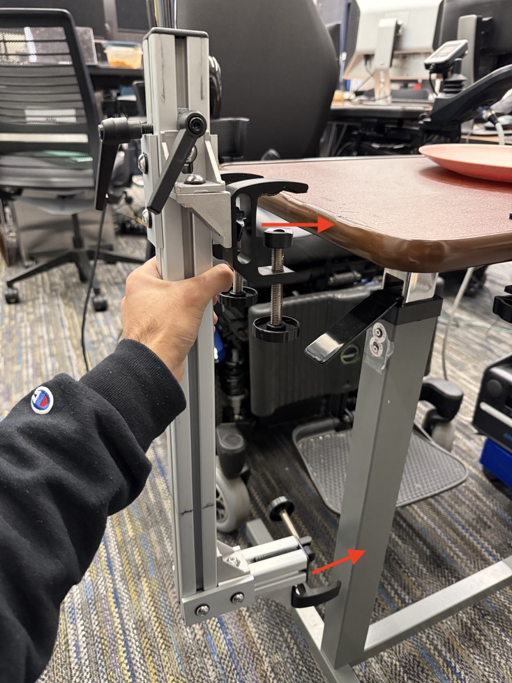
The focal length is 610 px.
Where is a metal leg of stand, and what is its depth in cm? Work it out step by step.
Pixel: (373, 484)
Edges: (338, 667), (412, 304)
Apparent size = √((412 − 338)² + (667 − 304)²) = 370 px
Real size ≈ 46.3 cm
Depth = focal length × real size ÷ apparent size = 610 × 46.3 ÷ 370 = 76.3 cm
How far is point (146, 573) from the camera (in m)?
1.111
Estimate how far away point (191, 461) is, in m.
0.747
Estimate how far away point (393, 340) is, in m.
0.659
